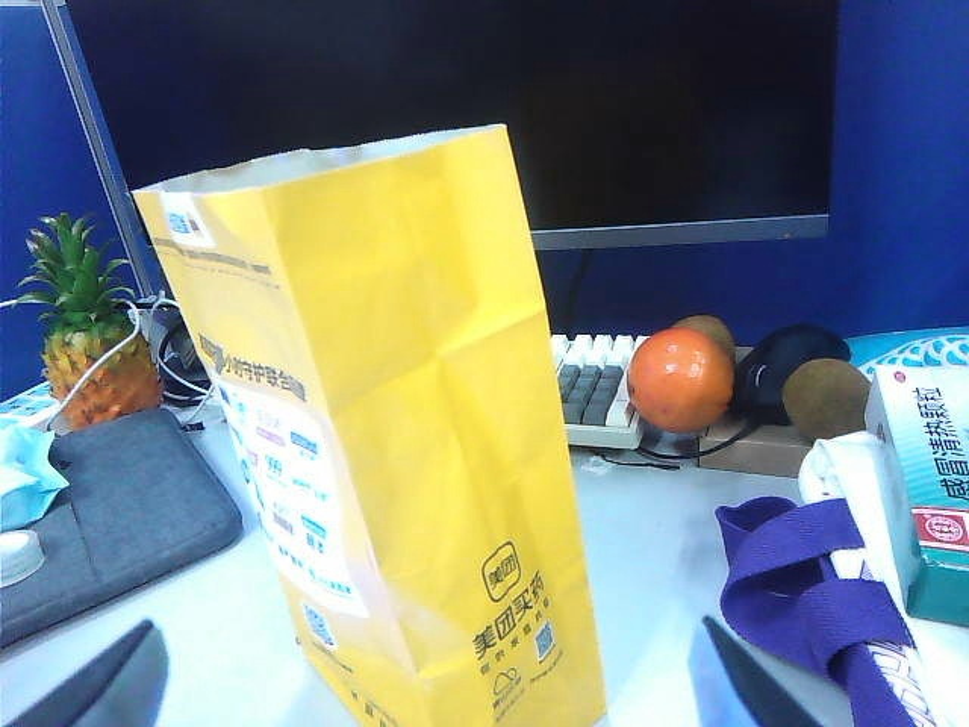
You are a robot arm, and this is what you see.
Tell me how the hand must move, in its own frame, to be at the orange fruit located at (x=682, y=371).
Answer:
Move 138 mm right, 186 mm down and 362 mm forward.
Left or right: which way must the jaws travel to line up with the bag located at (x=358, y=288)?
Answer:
Left.
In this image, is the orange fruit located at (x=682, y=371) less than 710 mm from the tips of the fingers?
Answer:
Yes.
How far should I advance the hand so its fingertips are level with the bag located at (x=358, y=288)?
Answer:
129 mm more.
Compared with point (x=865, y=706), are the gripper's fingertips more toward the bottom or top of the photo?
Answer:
The gripper's fingertips are nearer the top of the photo than point (x=865, y=706).
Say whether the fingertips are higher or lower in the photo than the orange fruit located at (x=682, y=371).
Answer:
In the photo, the fingertips appear lower than the orange fruit located at (x=682, y=371).
